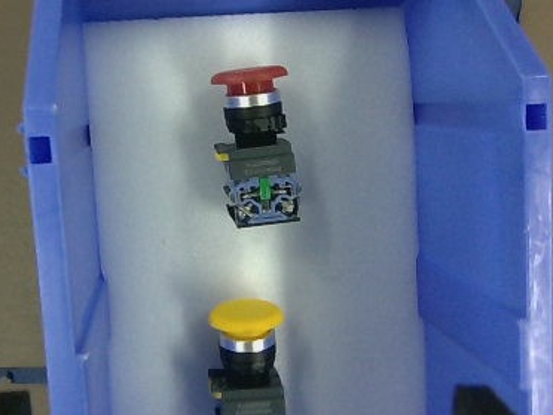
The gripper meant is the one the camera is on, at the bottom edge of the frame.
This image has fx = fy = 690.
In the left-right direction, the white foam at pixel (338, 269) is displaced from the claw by three inches right.
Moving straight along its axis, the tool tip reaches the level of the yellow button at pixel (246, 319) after eight inches.
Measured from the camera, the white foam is sixteen inches away.
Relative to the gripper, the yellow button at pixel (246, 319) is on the right.
